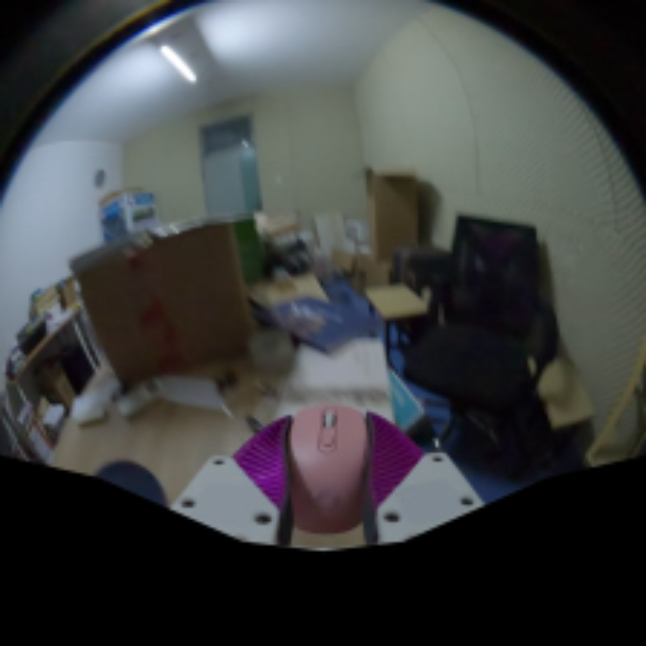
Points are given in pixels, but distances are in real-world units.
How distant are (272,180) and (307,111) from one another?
1300 mm

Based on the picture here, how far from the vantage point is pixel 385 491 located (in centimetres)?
7.9

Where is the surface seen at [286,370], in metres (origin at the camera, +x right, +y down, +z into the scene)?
(-0.074, 0.097, 0.500)

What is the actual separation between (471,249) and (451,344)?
0.494 m

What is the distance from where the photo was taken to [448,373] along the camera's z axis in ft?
2.690

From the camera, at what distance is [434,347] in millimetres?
970

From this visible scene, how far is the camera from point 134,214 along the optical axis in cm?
246.3

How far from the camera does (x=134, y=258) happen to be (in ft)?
1.316

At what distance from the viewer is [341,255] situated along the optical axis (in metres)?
2.787

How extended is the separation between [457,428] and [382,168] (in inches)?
71.82

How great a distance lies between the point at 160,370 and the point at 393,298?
1313 millimetres

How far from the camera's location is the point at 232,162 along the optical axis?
9.800ft

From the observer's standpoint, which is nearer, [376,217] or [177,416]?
[177,416]

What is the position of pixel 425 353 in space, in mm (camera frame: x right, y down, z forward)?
(408, 123, 949)

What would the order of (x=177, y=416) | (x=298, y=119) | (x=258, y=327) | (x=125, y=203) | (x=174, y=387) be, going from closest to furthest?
(x=177, y=416) → (x=174, y=387) → (x=258, y=327) → (x=125, y=203) → (x=298, y=119)

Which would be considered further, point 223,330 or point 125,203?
point 125,203

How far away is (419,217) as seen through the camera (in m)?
2.074

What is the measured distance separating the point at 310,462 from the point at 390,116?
3066mm

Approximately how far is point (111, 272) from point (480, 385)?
1.110 m

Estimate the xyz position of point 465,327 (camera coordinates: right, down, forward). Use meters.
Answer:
(0.677, 0.023, 1.067)

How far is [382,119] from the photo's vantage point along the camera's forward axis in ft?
7.189

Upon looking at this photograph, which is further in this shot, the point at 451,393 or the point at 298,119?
the point at 298,119

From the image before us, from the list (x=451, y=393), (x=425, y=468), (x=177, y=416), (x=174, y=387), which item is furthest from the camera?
(x=451, y=393)
